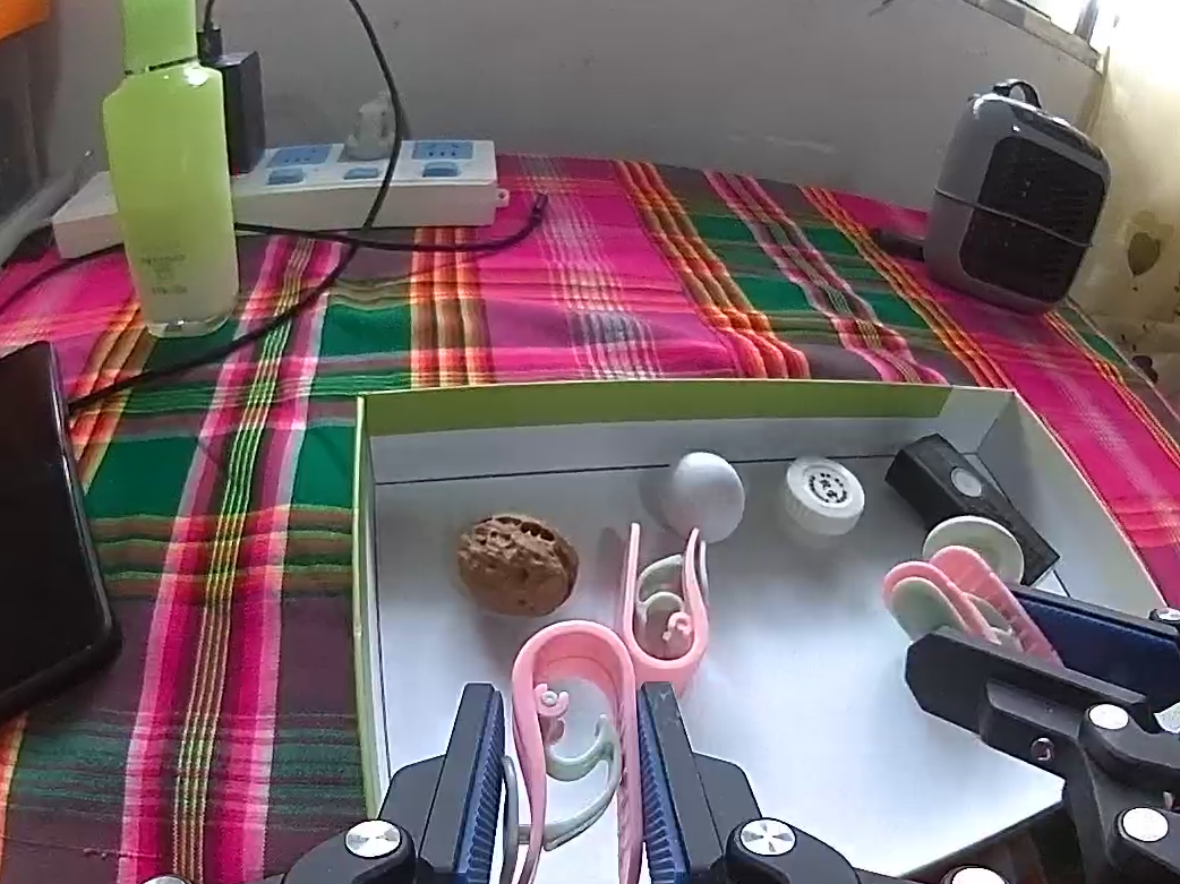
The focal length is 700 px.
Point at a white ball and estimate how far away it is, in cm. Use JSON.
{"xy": [704, 494], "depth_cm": 19.1}
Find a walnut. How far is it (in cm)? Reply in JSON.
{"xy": [516, 565], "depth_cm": 16.4}
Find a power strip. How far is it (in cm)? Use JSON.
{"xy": [364, 183], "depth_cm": 31.0}
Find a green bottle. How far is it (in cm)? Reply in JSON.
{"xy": [170, 153], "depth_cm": 19.7}
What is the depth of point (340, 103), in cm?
43.2
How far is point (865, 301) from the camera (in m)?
0.336
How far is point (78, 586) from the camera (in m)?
0.159
